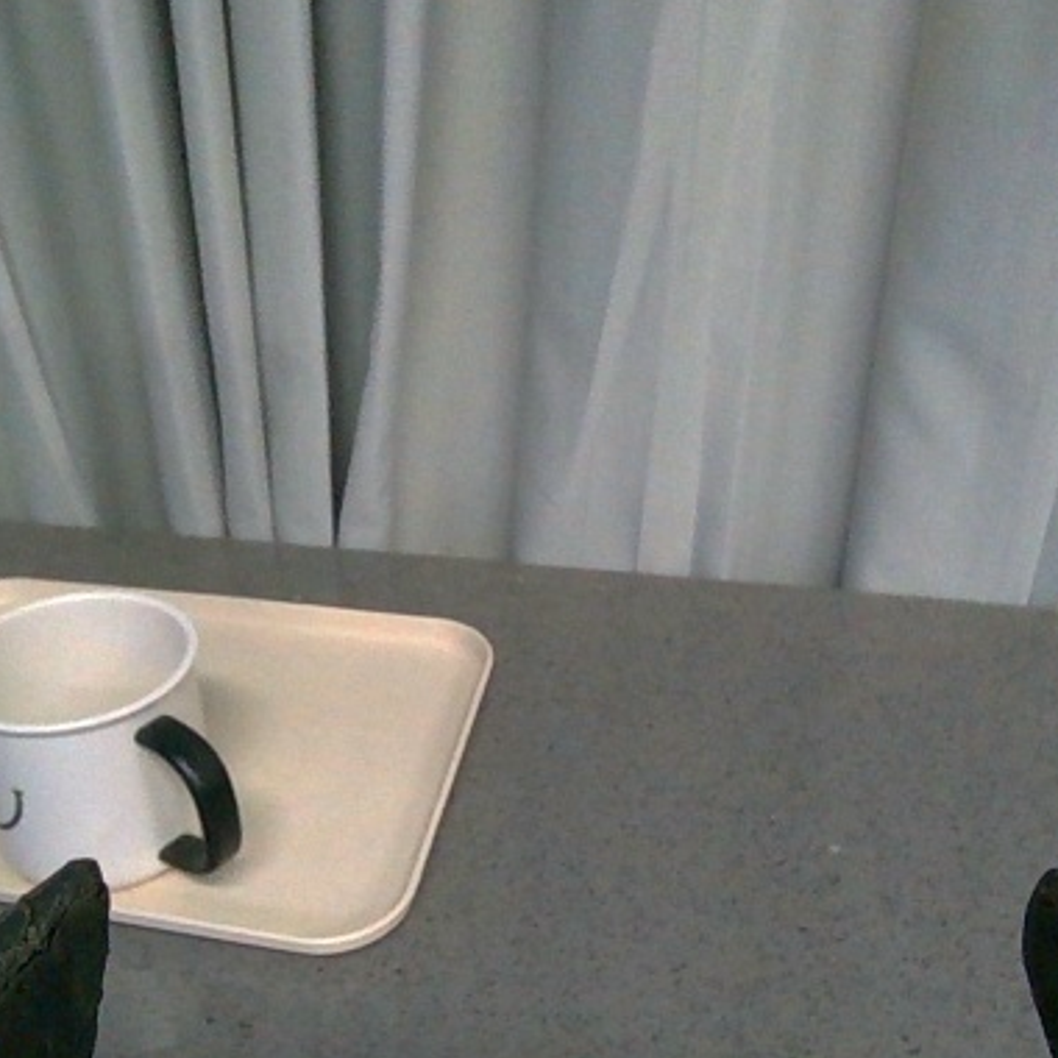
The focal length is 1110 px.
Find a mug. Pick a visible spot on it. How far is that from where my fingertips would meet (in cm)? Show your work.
Where the fingertips would meet: at (564, 899), depth ≈ 10.0 cm
Mug: at (70, 694), depth ≈ 45.3 cm
Ahead = object depth − fingertip depth = 45.3 − 10.0 = 35.3 cm
Right of the fingertips ≈ -17.4 cm
Down from the fingertips ≈ -0.5 cm
Straight-line distance = √(ahead² + right² + down²) = √(35.3² + (-17.4)² + (-0.5)²) = 39.4 cm
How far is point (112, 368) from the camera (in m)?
0.668
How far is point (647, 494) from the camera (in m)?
0.609
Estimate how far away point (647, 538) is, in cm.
62.8
